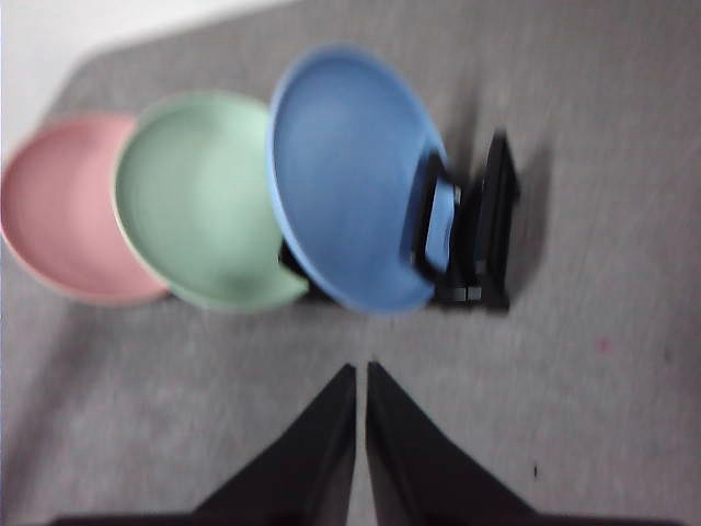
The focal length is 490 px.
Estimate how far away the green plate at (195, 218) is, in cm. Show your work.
Actual span ≈ 18.3 cm
Edges: (177, 99), (225, 309)
Span in the image = √((225 − 177)² + (309 − 99)²) = 215 px
Distance = focal length × actual span / span in the image = 490 × 18.3 / 215 = 41.7 cm
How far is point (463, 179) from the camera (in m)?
0.418
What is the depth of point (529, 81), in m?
0.480
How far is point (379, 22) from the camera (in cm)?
62.1
